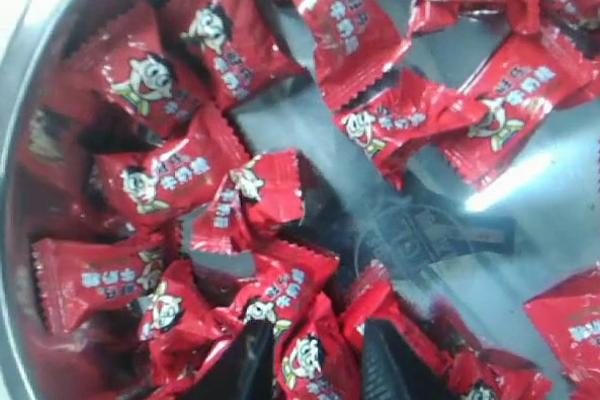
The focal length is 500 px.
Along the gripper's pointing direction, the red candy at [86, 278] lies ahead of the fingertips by 2.4 centimeters.
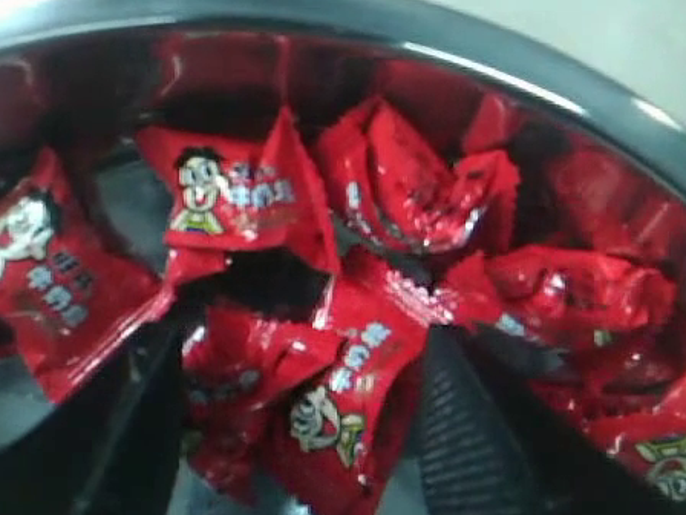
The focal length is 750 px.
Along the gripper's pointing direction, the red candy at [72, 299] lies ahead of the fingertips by 1.2 centimeters.
